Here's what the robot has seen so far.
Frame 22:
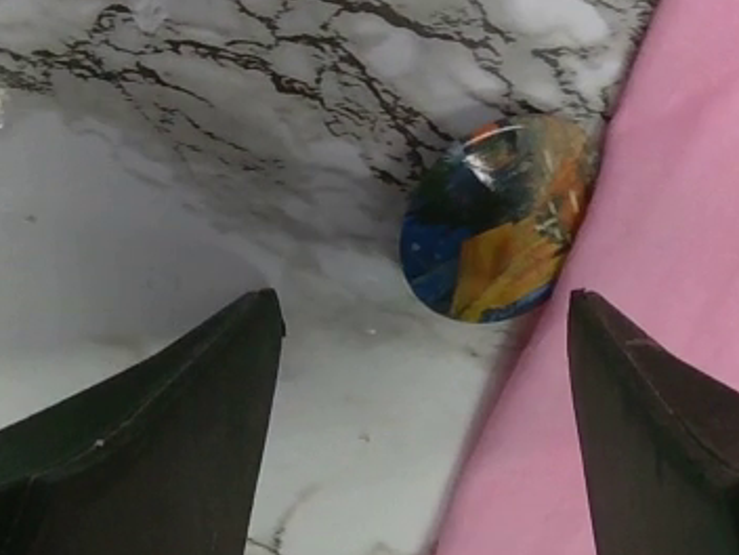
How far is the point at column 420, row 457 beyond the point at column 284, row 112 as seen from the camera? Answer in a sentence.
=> In this image, the point at column 420, row 457 is behind the point at column 284, row 112 by roughly 48 mm.
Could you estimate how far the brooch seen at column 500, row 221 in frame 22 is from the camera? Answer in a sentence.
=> The brooch seen at column 500, row 221 in frame 22 lies at roughly 150 mm from the camera.
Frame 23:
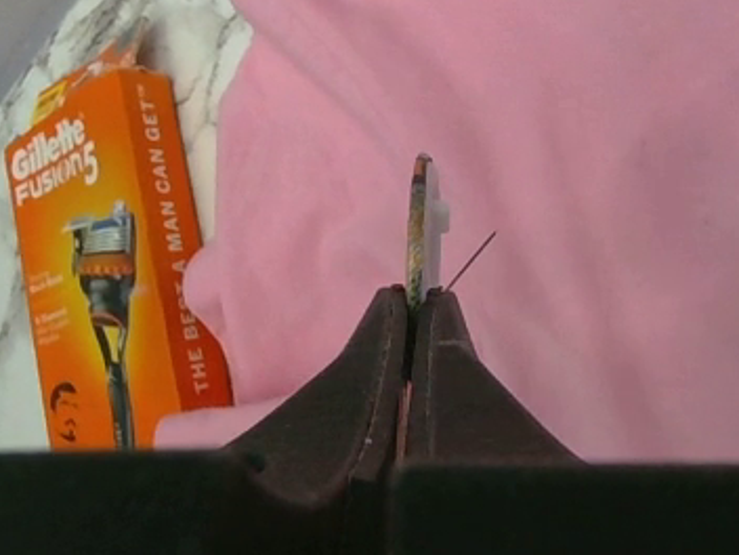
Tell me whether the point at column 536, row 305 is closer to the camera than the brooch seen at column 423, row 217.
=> no
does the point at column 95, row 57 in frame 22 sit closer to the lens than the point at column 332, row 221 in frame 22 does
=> yes
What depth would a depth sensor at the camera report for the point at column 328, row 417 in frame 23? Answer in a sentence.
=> From the lens, the point at column 328, row 417 in frame 23 is about 90 mm away.
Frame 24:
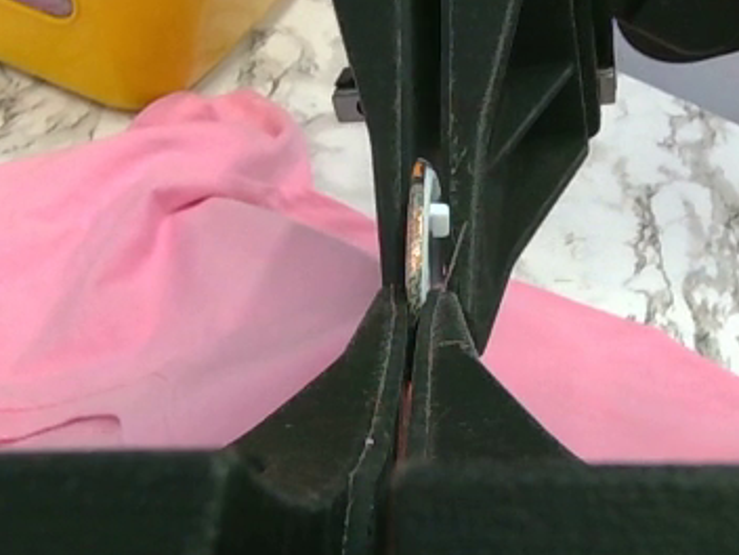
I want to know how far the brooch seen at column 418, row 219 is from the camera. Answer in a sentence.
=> The brooch seen at column 418, row 219 lies at roughly 157 mm from the camera.
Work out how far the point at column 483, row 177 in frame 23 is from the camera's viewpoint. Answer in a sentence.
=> The point at column 483, row 177 in frame 23 appears at a camera distance of 246 mm.
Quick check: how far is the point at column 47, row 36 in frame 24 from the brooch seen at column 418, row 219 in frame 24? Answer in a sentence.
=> From the point at column 47, row 36 in frame 24 to the brooch seen at column 418, row 219 in frame 24 it is 385 mm.
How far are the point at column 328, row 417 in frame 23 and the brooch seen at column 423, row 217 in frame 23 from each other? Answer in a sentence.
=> In the real scene, the point at column 328, row 417 in frame 23 and the brooch seen at column 423, row 217 in frame 23 are separated by 55 mm, point to point.
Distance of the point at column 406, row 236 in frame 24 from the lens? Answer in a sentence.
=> The camera is separated from the point at column 406, row 236 in frame 24 by 158 mm.
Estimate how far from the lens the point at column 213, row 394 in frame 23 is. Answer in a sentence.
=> Relative to the camera, the point at column 213, row 394 in frame 23 sits at a depth of 325 mm.
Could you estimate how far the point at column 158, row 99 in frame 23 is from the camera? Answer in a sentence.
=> The distance between the lens and the point at column 158, row 99 in frame 23 is 342 mm.
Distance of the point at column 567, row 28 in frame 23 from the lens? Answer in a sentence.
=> Measured from the camera, the point at column 567, row 28 in frame 23 is 224 mm away.
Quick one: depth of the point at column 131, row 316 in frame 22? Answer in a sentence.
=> The depth of the point at column 131, row 316 in frame 22 is 152 mm.
